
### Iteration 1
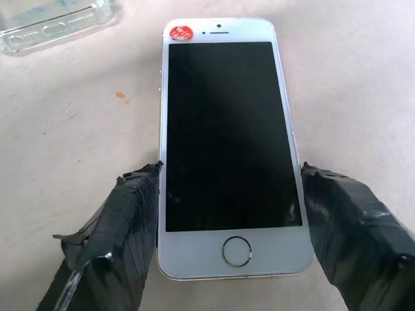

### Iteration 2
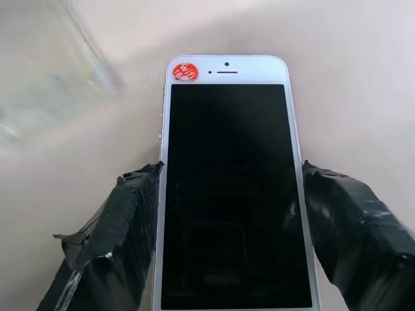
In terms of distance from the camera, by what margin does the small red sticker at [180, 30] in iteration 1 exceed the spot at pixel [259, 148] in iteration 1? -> Approximately 27 mm.
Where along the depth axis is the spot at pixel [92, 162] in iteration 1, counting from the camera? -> Approximately 115 mm.
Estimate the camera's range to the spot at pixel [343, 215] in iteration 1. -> Approximately 67 mm.
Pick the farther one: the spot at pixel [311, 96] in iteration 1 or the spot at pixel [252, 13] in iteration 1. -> The spot at pixel [252, 13] in iteration 1.
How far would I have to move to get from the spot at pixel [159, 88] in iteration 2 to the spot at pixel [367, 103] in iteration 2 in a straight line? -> Approximately 104 mm.
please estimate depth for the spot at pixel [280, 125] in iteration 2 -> Approximately 112 mm.
